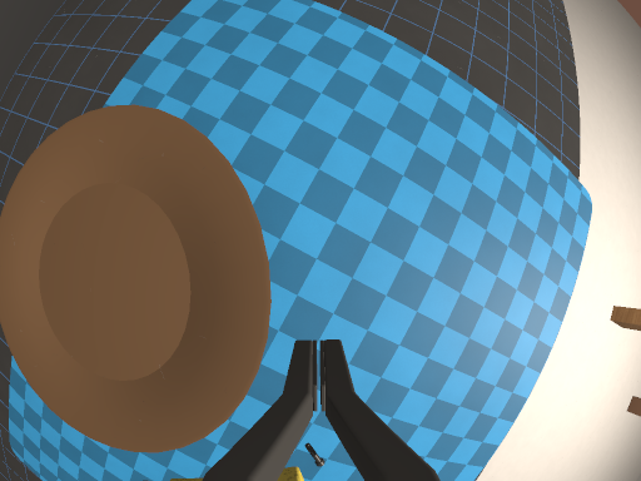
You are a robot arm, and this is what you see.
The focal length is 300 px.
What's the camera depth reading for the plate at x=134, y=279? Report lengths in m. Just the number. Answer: 0.153
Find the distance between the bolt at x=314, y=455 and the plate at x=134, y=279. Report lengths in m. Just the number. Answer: 0.158
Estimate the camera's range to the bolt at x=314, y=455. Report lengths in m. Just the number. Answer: 0.158
